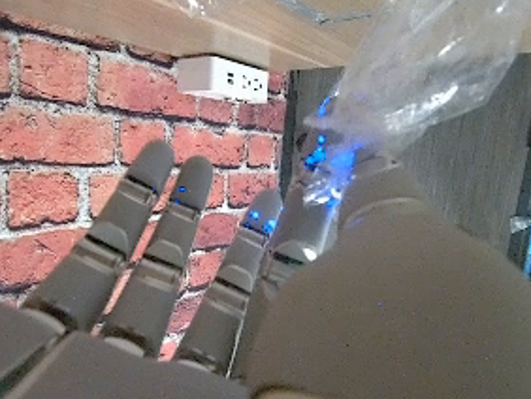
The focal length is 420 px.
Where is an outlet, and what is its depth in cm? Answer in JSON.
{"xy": [213, 78], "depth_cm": 58.8}
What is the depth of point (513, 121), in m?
1.46
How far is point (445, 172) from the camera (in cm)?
159.7
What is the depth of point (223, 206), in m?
0.79
